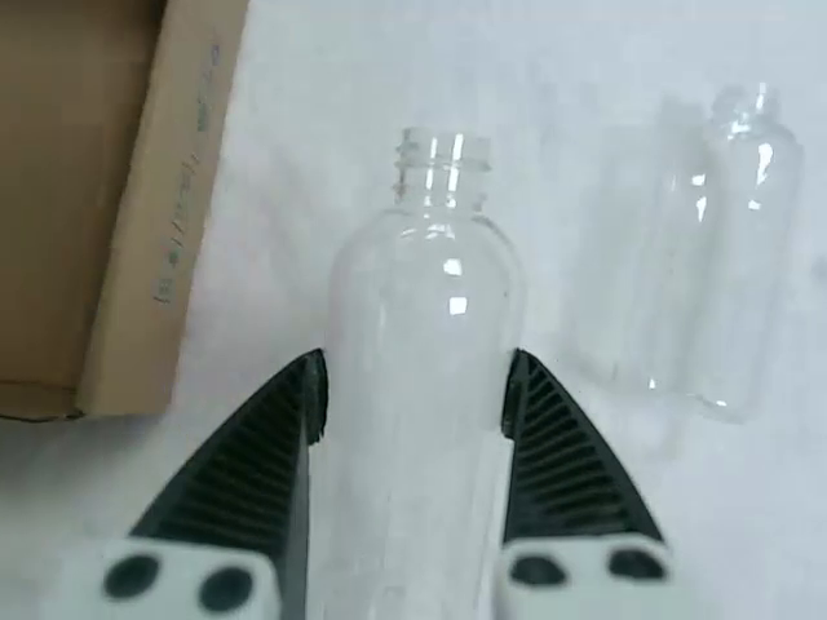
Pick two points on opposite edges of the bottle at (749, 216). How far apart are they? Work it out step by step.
Physical span: about 13.1 cm
Edge pixels: (735, 419), (759, 84)
Span in pixels = sqrt((759 - 735)^2 + (419 - 84)^2) = 336 px
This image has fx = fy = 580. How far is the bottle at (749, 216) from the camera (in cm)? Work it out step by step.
Depth = focal length * physical span / span in pixels = 580 * 13.1 / 336 = 22.6 cm
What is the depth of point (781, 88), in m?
0.229
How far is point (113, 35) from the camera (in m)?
0.214
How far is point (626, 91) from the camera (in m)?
0.224
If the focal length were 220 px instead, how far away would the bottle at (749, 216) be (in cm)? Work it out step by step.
Depth = focal length * physical span / span in pixels = 220 * 13.1 / 336 = 8.6 cm
